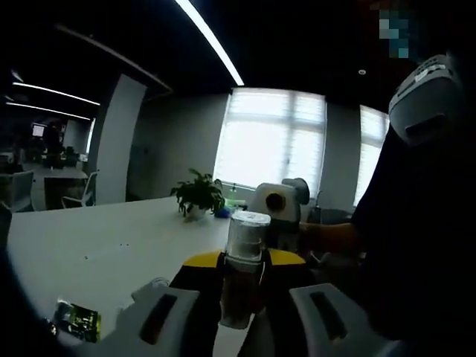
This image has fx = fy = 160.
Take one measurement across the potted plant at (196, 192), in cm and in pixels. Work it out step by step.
True span ~ 33.7 cm
Endpoints: (183, 181), (216, 211)
Apparent span = sqrt((216 - 183)**2 + (211 - 181)**2) = 45 px
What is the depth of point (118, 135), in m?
2.182
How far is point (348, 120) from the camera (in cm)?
209.4
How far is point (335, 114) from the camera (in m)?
2.167
